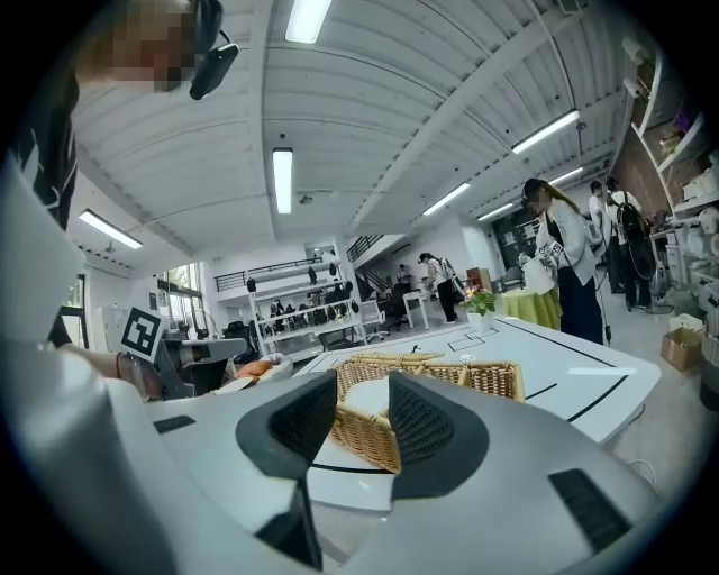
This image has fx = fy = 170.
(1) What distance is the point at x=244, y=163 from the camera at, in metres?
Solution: 1.573 metres
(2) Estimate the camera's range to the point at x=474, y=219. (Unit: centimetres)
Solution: 468.0 centimetres
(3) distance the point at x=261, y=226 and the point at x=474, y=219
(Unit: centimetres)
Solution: 603.3 centimetres
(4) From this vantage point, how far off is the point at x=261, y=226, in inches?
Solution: 123.1 inches
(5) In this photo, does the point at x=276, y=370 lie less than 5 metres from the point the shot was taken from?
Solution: Yes
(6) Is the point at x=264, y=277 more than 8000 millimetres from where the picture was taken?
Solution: No
